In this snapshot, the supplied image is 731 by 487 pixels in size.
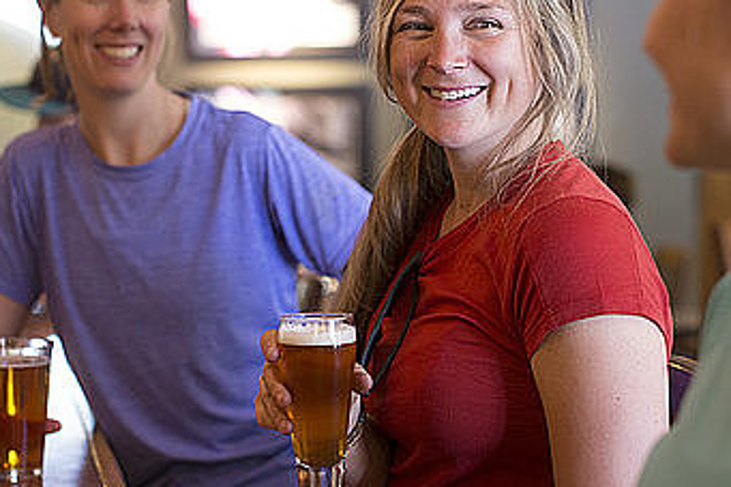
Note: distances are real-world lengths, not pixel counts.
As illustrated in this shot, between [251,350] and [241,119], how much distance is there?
37cm

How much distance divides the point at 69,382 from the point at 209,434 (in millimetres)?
479

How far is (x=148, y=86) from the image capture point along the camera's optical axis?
226 cm

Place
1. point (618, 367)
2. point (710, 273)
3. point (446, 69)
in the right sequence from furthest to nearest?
point (710, 273) → point (446, 69) → point (618, 367)

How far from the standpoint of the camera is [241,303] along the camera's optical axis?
2210 mm

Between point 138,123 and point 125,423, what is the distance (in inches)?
18.4

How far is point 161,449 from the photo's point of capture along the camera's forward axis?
218 centimetres

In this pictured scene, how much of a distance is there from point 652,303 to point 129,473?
42.8 inches

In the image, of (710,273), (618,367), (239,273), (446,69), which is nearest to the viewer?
(618,367)

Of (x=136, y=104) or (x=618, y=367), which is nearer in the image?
(x=618, y=367)

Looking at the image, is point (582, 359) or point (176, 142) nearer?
point (582, 359)

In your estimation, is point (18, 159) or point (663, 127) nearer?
point (18, 159)

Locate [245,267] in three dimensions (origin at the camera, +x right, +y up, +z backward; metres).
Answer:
(-0.18, -0.04, -2.22)

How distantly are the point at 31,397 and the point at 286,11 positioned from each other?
6.25 m

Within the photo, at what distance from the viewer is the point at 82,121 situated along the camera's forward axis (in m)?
2.30

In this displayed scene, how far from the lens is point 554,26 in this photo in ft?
5.49

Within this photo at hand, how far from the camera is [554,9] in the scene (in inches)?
66.1

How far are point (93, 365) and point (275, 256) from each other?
325mm

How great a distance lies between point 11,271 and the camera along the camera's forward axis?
2236 mm

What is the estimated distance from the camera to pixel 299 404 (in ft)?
5.05

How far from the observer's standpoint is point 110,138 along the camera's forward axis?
2.27 meters

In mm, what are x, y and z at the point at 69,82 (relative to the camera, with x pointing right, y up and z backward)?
(-510, 278, -2498)

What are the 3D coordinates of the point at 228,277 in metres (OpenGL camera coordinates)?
(-0.21, -0.05, -2.21)
